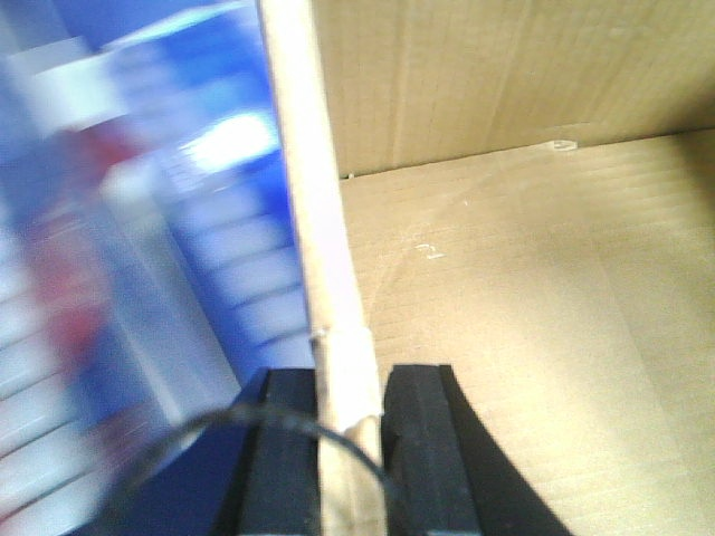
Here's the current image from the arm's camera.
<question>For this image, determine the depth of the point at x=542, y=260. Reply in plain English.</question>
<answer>31.5 centimeters from the camera.</answer>
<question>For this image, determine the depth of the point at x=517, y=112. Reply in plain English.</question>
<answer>31.7 centimeters from the camera.</answer>
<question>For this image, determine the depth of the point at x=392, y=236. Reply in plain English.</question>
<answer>32.8 centimeters from the camera.</answer>
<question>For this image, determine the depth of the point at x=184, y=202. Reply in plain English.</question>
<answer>41.0 centimeters from the camera.</answer>
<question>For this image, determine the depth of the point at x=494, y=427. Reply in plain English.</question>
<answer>28.8 centimeters from the camera.</answer>
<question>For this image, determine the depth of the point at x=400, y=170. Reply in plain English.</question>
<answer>34.6 centimeters from the camera.</answer>
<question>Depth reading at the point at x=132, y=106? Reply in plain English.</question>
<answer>About 44.3 centimeters.</answer>
